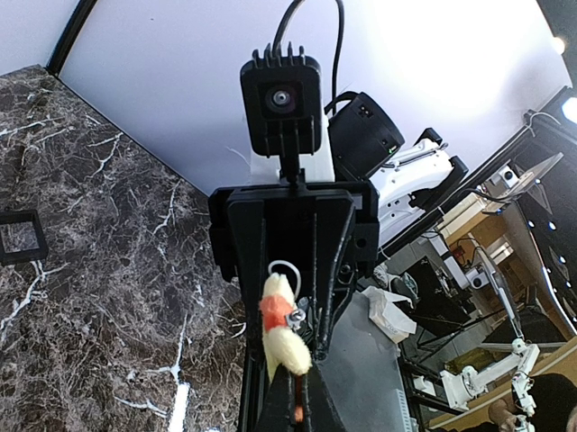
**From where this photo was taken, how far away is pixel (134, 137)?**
approximately 681mm

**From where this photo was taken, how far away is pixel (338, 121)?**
approximately 231mm

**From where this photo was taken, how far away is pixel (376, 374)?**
approximately 693mm

